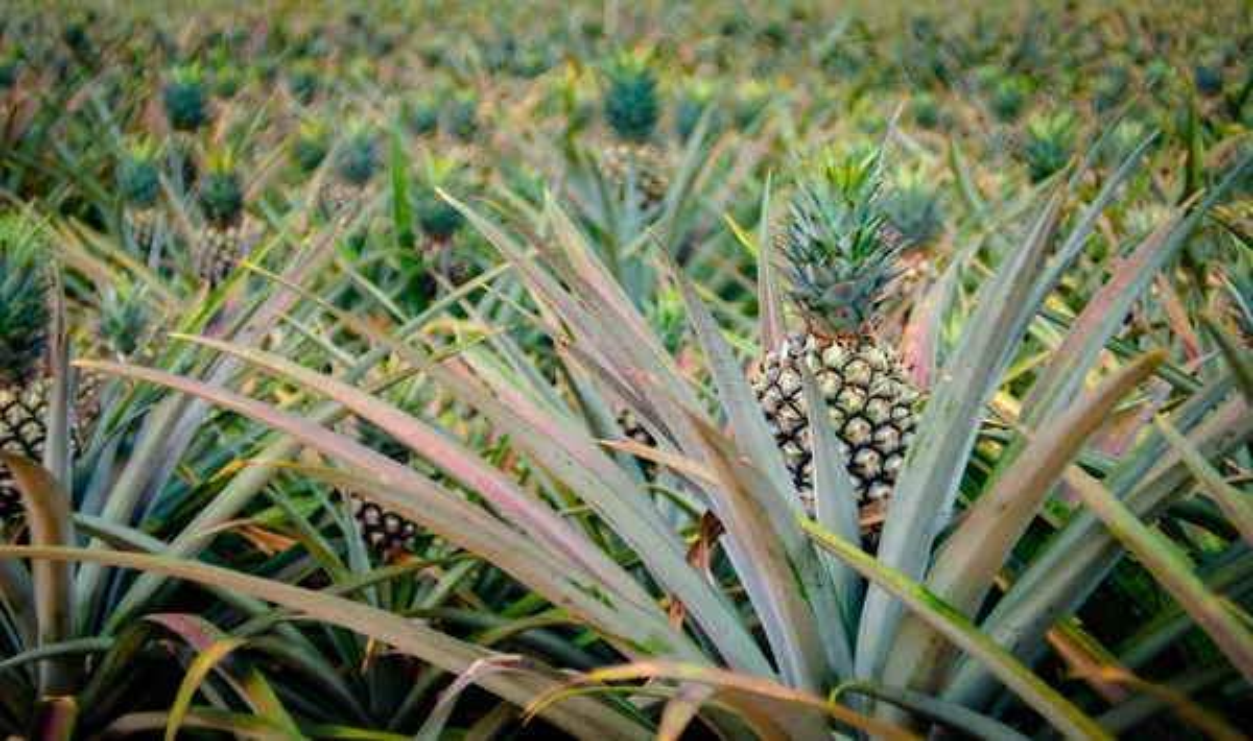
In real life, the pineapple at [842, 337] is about 31.3 cm long.
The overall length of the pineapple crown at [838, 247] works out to 14.2 cm.
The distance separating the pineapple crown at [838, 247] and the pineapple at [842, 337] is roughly 8.6 cm.
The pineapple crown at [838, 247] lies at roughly 115.9 cm from the camera.
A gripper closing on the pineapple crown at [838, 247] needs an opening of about 9.5 cm.
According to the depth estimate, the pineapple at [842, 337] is 120.8 cm from the camera.
